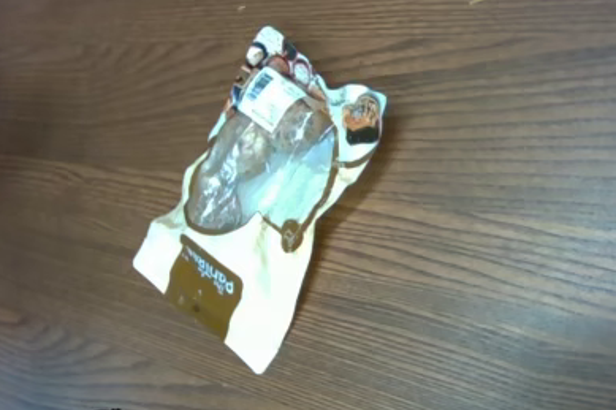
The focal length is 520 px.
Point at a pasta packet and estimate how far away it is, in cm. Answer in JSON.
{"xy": [225, 249], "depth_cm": 39.4}
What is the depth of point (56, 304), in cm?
50.4
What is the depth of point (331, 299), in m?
0.38
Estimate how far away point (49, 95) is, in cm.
54.1
